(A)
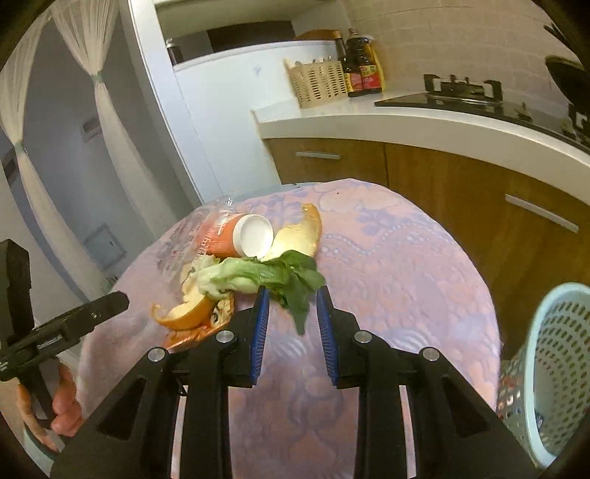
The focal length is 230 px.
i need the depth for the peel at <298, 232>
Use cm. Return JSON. {"answer_cm": 25.9}
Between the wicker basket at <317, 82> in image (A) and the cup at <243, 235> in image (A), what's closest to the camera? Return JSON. {"answer": "cup"}
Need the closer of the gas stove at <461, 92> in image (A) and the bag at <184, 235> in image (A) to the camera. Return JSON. {"answer": "bag"}
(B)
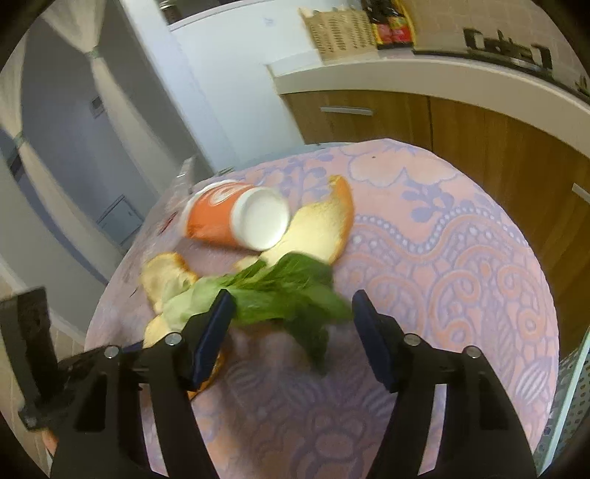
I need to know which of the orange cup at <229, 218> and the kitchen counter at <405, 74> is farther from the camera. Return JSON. {"answer": "kitchen counter"}
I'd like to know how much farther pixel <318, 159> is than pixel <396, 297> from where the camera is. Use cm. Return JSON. {"answer_cm": 14.7}
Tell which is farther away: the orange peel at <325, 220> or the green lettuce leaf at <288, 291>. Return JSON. {"answer": "orange peel"}
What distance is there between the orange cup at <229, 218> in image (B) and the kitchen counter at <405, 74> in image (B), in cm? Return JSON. {"answer_cm": 29.3}
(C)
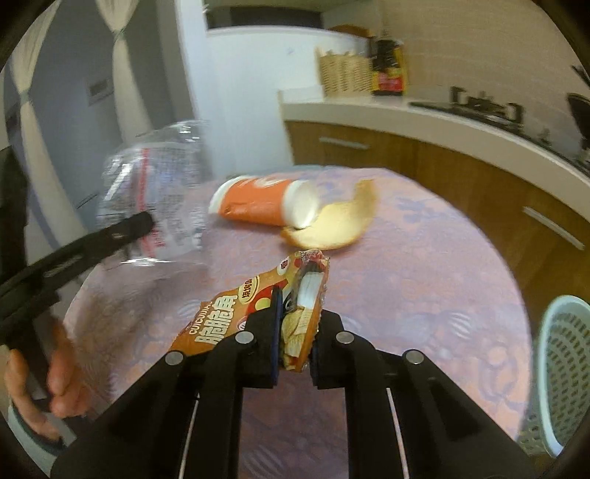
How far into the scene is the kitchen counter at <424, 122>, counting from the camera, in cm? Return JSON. {"answer_cm": 30.1}
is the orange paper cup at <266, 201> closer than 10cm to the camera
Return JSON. {"answer": false}
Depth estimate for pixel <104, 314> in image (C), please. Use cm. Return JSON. {"answer_cm": 20.0}
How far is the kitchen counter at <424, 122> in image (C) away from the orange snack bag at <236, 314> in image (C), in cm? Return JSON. {"answer_cm": 39.4}
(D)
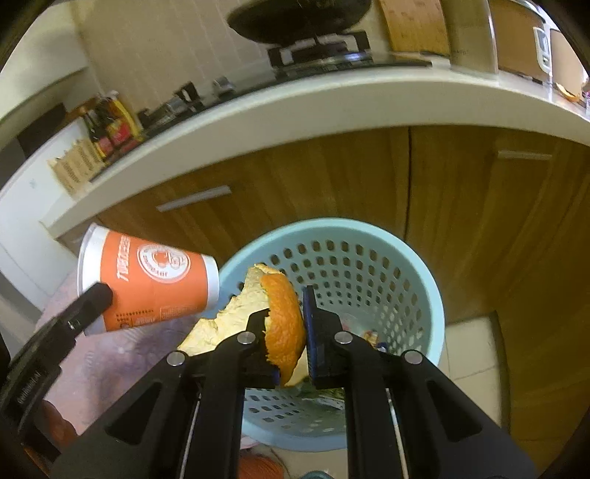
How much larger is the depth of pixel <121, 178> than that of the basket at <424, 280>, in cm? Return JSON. {"answer_cm": 7.1}
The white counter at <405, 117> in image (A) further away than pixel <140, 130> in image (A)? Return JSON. {"answer": false}
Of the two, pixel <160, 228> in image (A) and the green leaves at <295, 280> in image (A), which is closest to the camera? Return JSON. {"answer": "green leaves at <295, 280> in image (A)"}
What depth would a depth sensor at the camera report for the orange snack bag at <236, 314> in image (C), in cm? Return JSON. {"answer_cm": 12.6}
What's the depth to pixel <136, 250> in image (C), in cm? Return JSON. {"answer_cm": 14.6}
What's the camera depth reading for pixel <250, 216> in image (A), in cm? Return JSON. {"answer_cm": 25.3}
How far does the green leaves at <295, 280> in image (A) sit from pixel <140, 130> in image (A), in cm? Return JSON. {"answer_cm": 88.2}
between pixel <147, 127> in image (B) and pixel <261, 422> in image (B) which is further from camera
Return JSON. {"answer": "pixel <147, 127> in image (B)"}
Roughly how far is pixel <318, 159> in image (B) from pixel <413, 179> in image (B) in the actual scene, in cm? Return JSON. {"answer_cm": 13.0}
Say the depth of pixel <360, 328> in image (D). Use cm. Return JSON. {"answer_cm": 41.4}
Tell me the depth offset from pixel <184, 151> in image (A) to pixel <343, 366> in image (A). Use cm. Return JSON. {"answer_cm": -44.2}
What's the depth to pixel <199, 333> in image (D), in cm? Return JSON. {"answer_cm": 12.6}
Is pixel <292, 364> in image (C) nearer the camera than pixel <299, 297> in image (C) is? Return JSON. {"answer": true}
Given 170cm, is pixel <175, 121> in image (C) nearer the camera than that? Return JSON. {"answer": true}
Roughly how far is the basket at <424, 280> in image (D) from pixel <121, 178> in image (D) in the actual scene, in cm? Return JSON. {"answer_cm": 43.2}
